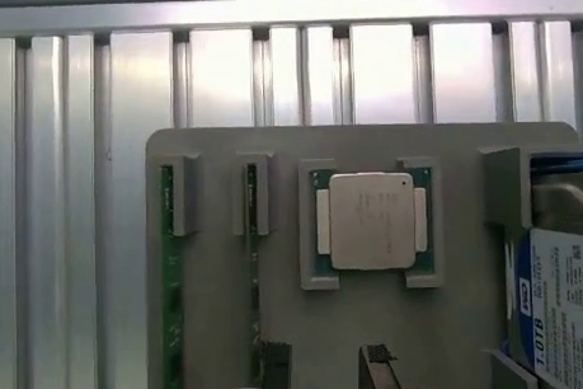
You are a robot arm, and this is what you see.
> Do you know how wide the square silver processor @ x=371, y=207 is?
37 millimetres
